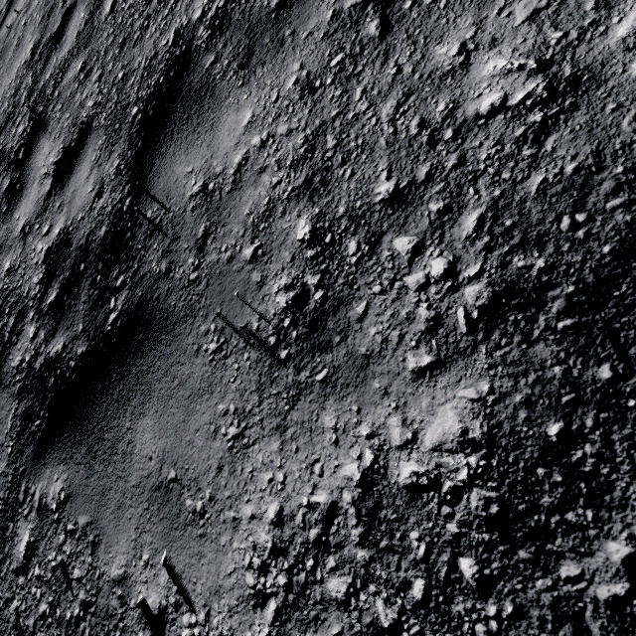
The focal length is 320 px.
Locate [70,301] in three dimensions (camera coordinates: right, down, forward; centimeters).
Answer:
(-165, -11, 211)

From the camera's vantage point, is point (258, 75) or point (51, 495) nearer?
point (258, 75)

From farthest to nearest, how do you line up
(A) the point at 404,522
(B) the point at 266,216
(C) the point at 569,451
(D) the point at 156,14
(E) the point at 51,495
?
(D) the point at 156,14 → (E) the point at 51,495 → (B) the point at 266,216 → (A) the point at 404,522 → (C) the point at 569,451

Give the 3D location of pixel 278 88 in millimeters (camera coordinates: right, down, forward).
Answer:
(-187, -1089, 1512)

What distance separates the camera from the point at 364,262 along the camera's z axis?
1.12 meters

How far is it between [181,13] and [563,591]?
3350 mm

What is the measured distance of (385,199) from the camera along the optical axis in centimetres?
112

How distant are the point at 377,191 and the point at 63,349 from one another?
215 cm

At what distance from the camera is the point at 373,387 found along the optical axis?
3.34 ft

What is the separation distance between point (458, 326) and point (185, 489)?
1.25 meters

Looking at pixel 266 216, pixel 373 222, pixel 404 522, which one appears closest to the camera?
pixel 404 522

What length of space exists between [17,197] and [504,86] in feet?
13.0

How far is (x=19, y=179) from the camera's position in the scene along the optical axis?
305cm

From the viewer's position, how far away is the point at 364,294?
1095mm

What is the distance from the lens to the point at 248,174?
4.92ft

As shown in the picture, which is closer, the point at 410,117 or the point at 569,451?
the point at 569,451

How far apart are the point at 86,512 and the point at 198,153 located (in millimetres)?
1953

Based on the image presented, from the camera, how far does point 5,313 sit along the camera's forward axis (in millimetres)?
2596

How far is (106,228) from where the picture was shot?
2061mm

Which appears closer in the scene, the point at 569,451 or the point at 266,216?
the point at 569,451

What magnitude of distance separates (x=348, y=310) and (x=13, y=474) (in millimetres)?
2479

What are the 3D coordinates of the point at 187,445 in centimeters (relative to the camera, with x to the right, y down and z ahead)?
(-56, 55, 137)

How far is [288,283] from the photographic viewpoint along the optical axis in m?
1.26
